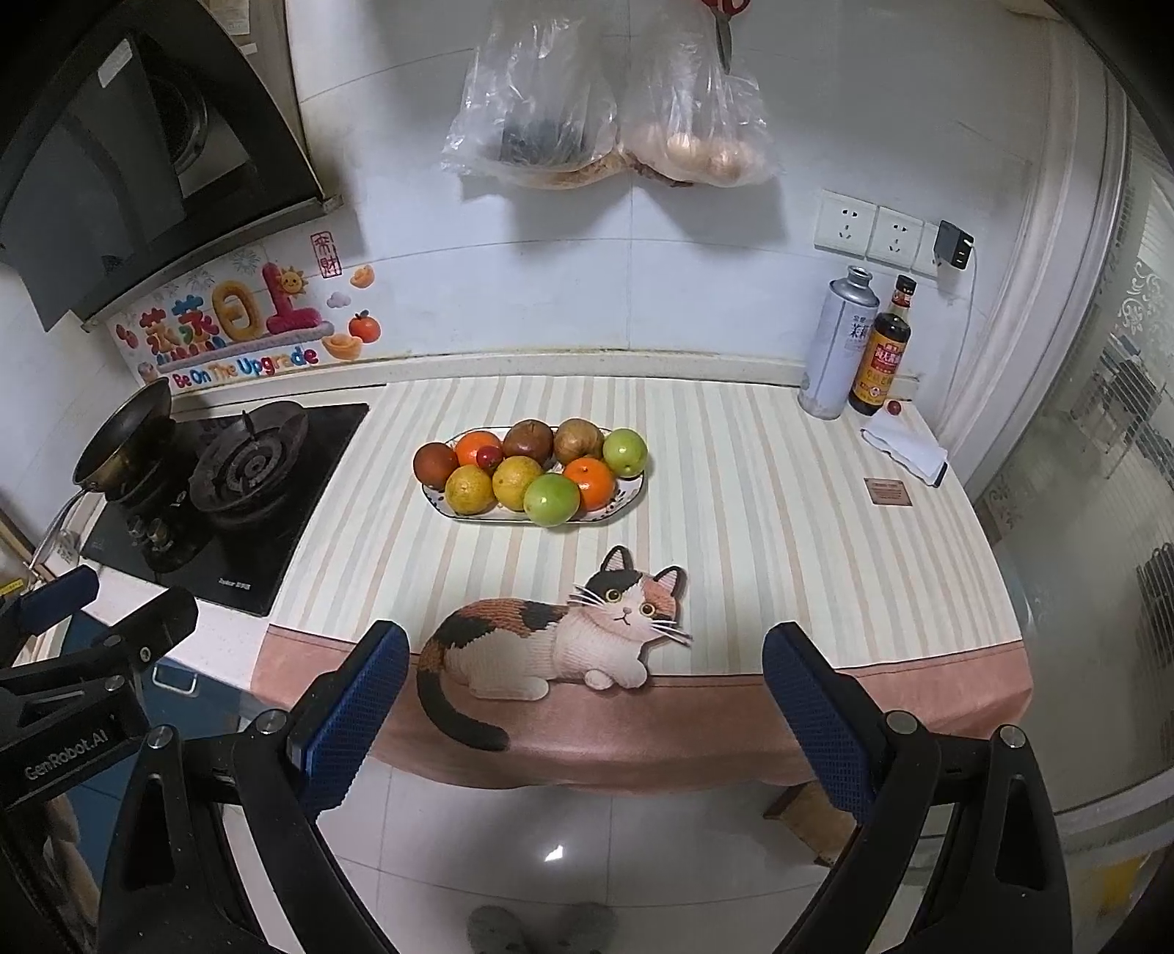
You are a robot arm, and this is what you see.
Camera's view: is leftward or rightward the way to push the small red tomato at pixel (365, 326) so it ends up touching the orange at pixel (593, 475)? Rightward.
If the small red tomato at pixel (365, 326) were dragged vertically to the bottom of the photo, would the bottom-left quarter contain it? Yes.
